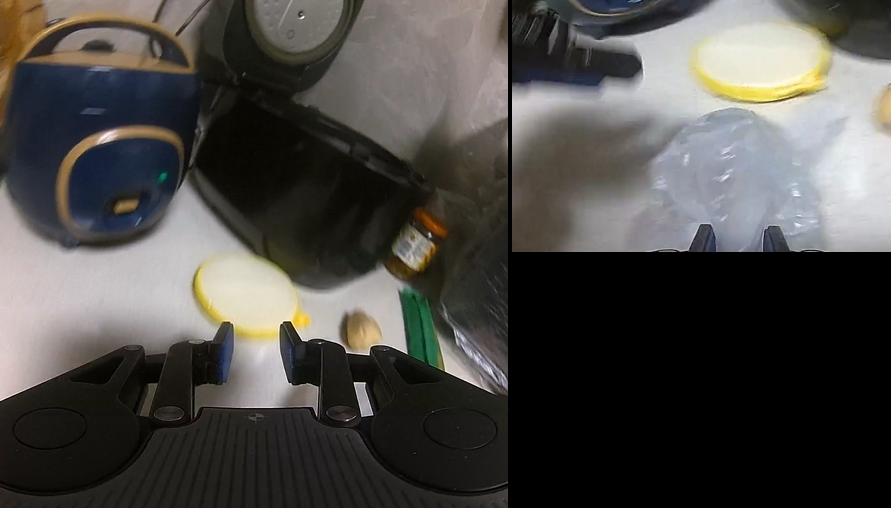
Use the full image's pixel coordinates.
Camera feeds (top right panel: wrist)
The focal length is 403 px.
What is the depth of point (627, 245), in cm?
22.1
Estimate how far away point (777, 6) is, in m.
0.415
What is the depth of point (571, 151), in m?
0.286
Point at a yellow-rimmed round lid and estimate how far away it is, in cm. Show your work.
Location: (762, 67)
Edges: (693, 75), (832, 51)
Size in pixels = sqrt((832 - 693)^2 + (75 - 51)^2) = 141 px
Actual size ≈ 11.5 cm
Distance from the camera = focal length * actual size / size in pixels = 403 * 11.5 / 141 = 32.9 cm
